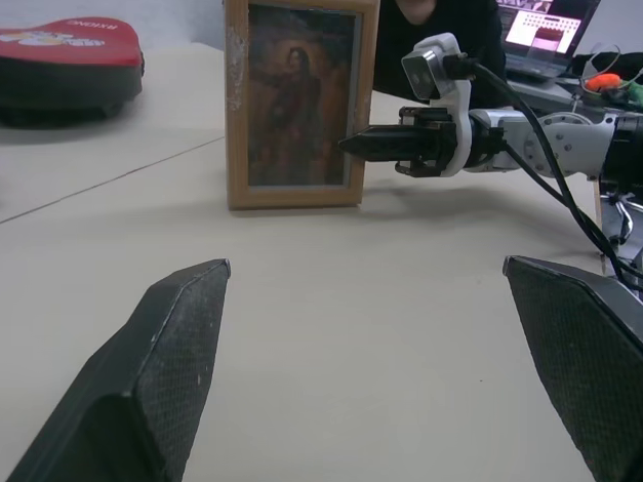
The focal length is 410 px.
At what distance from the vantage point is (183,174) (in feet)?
1.231

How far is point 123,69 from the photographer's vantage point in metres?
0.434

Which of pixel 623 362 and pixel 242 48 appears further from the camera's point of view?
pixel 242 48

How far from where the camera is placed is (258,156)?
1.088 feet

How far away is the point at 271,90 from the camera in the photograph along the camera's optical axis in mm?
316

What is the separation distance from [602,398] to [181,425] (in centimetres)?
7.1

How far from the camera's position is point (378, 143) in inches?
13.30

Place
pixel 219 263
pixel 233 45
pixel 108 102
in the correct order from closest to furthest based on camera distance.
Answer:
pixel 219 263 < pixel 233 45 < pixel 108 102

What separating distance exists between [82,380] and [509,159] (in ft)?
1.237

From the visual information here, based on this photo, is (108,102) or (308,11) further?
(108,102)

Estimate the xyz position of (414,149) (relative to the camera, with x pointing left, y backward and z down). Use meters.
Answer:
(-0.079, -0.343, -0.078)

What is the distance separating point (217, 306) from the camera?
9.4 cm

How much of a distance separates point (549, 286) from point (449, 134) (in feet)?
0.912

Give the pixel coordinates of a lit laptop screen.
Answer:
(548, 25)

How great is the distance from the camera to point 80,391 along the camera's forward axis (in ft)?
0.187

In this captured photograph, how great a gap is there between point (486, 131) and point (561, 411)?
0.312 m

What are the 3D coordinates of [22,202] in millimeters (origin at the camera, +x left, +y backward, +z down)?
(224, -300, -29)

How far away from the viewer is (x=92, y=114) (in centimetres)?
45.9
